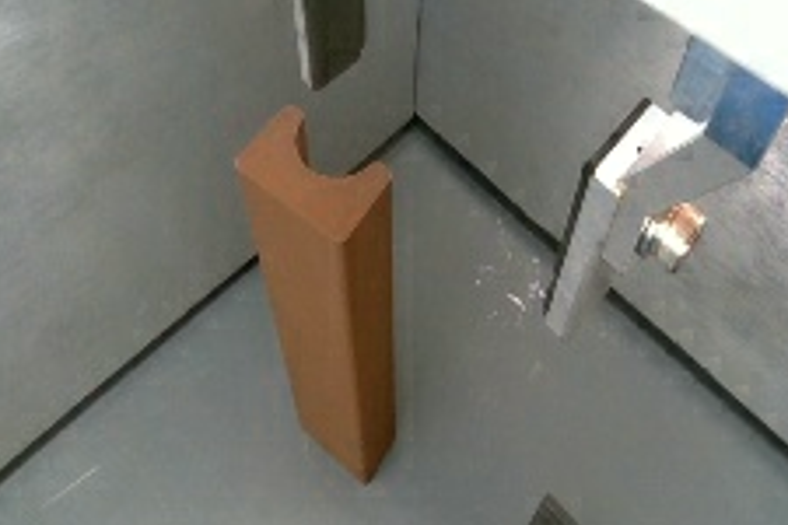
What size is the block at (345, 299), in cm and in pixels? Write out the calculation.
Real size ~ 14.8 cm
Edges: (298, 110), (384, 457)
Size in pixels = sqrt((384 - 298)**2 + (457 - 110)**2) = 357 px
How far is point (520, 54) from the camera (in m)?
0.367
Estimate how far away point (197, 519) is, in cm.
27.9
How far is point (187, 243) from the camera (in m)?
0.329
